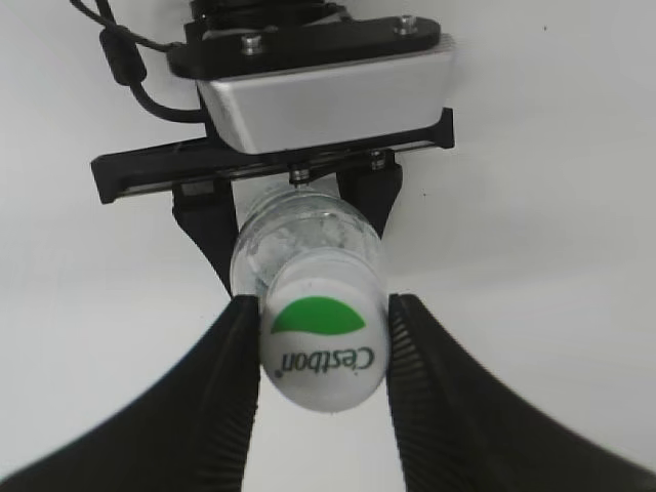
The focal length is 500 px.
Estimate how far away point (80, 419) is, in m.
0.281
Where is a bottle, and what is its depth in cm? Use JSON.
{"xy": [297, 222], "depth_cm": 16.5}
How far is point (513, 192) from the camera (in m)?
0.295
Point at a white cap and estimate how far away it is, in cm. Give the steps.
Pixel: (324, 351)
Endpoints: (324, 249), (324, 411)
Apparent size = 411 - 249 = 162 px
Real size: about 3.5 cm
Depth = focal length * real size / apparent size = 500 * 3.5 / 162 = 10.8 cm
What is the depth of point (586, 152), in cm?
29.9
